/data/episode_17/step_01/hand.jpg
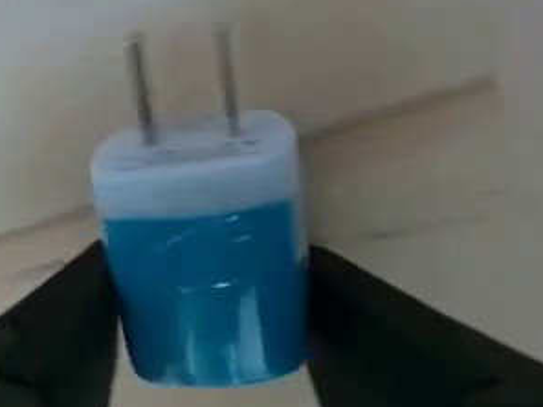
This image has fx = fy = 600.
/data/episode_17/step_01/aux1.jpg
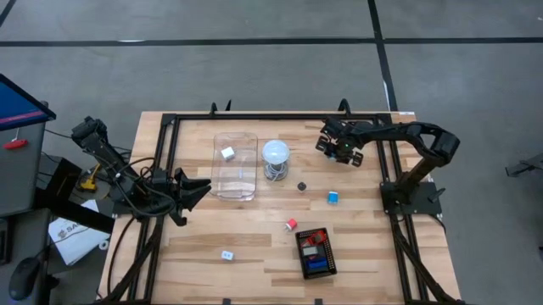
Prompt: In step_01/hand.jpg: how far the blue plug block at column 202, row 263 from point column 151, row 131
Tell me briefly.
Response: Around 0.024 m, point to point.

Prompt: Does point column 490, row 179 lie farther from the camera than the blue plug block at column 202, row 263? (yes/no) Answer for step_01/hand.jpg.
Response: yes

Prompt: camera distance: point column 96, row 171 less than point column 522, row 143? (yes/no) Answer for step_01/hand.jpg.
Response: yes

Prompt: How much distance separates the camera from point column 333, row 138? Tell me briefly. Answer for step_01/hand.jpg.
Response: Maybe 0.105 m.

